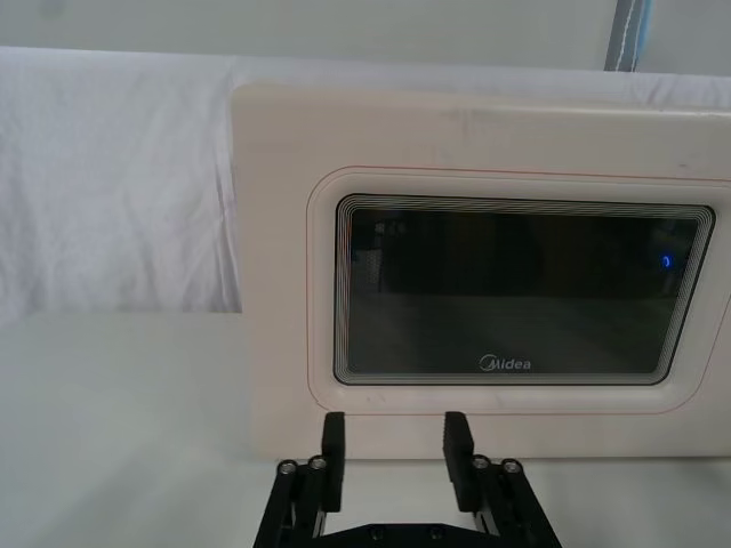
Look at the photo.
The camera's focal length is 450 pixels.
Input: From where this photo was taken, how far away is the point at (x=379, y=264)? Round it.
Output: 27 cm
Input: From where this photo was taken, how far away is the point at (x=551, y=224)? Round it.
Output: 26 cm
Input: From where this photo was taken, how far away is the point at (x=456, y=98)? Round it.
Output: 23 cm
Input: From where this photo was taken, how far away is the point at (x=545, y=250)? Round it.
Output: 27 cm
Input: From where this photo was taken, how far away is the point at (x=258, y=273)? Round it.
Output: 26 cm
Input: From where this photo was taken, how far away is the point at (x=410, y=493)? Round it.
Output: 31 cm
